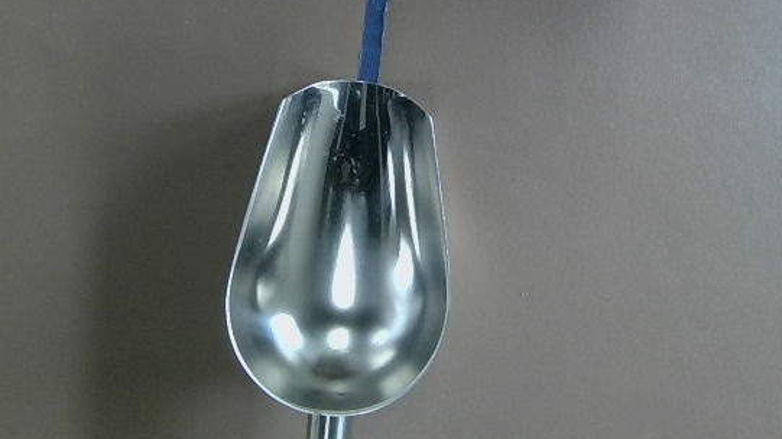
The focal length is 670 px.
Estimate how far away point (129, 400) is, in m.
0.336
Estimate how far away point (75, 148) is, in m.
0.326
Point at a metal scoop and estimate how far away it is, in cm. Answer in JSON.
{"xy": [337, 295], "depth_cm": 30.4}
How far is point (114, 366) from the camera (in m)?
0.335
